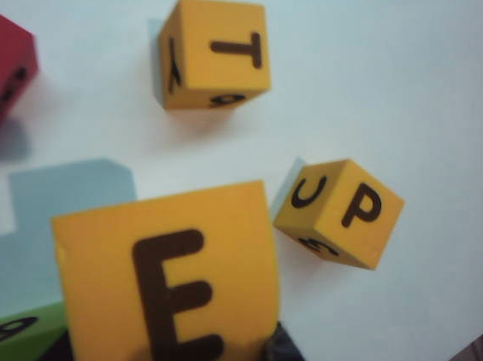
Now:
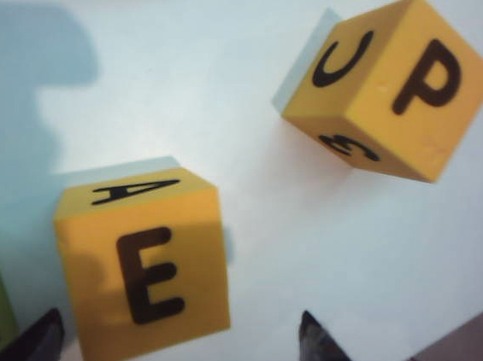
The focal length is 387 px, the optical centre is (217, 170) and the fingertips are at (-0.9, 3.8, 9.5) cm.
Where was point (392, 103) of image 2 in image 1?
[342, 220]
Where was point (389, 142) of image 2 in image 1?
[343, 244]
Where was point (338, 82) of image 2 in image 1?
[308, 206]
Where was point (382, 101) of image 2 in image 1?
[336, 219]
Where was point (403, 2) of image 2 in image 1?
[341, 163]
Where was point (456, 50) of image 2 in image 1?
[375, 189]
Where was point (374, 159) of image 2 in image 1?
[334, 254]
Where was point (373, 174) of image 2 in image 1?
[335, 264]
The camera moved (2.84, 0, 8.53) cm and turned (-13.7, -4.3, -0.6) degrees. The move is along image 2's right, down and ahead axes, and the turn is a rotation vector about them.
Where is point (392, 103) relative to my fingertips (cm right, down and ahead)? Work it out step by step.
Same point in image 1: (342, 220)
Lens distortion: small
Without the rotation = (342, 220) rotated by (13.7, 4.3, 0.6) degrees = (375, 129)
Shift in y = 129 - 103 = 26 px
Pixels from centre = 129 - 170 = -41 px
Depth = (focal length * move down - pixels from centre * move ahead) / shift = (387 * 0 - (-41) * 8.53) / 26 = (0 - (-349.73)) / 26 = 349.73 / 26 = 13.5 cm
Right of the camera = (x - centre x) * depth / focal length = (392 - 217) * 13.5 / 387 = 6.1 cm
Down from the camera = (y - centre y) * depth / focal length = (103 - 170) * 13.5 / 387 = -2.3 cm
Offset = (right, down, depth) - fingertips = (6.1, -2.3, 13.5) - (-0.9, 3.8, 9.5) = (7.0, -6.1, 4.0) cm
Is that point where the fingertips would close? no
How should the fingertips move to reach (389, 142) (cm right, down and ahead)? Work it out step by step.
Same point in image 1: (343, 244)
Lens distortion: small
Without the rotation = (343, 244) rotated by (13.7, 4.3, 0.6) degrees = (373, 153)
Shift in x = 373 - 389 = -16 px
Pixels from centre = 373 - 217 = 156 px
Depth = (focal length * move right - pixels from centre * move ahead) / shift = (387 * 2.84 - 156 * 8.53) / (-16) = (1099.08 - 1330.68) / (-16) = -231.6 / (-16) = 14.5 cm
Right of the camera = (x - centre x) * depth / focal length = (389 - 217) * 14.5 / 387 = 6.4 cm
Down from the camera = (y - centre y) * depth / focal length = (142 - 170) * 14.5 / 387 = -1.0 cm
Offset = (right, down, depth) - fingertips = (6.4, -1.0, 14.5) - (-0.9, 3.8, 9.5) = (7.3, -4.8, 5.0) cm
Is that point where the fingertips would close? no
